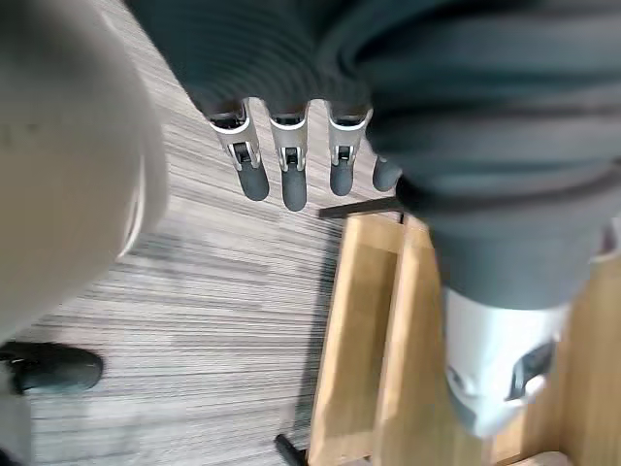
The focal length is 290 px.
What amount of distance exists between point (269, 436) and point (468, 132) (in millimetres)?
759

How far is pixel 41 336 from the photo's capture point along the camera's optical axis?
0.437 m

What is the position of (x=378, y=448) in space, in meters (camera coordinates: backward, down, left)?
(-0.452, 0.322, -0.094)

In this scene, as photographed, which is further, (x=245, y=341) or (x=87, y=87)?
(x=245, y=341)

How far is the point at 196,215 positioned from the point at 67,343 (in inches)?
11.11

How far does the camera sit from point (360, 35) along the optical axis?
52 mm

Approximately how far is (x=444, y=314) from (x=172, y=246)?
21.56 inches

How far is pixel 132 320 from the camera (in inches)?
19.72

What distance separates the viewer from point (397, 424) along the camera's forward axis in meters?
0.460

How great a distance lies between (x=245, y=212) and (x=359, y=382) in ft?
1.477

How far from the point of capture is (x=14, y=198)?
106mm

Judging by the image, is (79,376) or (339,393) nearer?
(79,376)

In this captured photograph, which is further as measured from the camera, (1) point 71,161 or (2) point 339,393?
(2) point 339,393

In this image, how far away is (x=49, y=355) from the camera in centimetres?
42.7

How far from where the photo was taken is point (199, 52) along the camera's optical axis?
6.6 cm

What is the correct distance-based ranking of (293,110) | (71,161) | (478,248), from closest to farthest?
(478,248) < (293,110) < (71,161)

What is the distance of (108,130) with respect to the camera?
0.154 metres

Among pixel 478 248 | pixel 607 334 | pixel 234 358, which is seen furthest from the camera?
pixel 234 358

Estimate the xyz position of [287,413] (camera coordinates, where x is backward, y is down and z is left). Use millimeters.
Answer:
(-670, 397, 70)

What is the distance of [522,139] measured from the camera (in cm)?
4.5

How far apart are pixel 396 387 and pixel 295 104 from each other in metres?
0.489

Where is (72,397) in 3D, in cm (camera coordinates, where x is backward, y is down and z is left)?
(-45.5, 24.8, 38.7)

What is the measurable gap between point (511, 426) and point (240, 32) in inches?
17.59
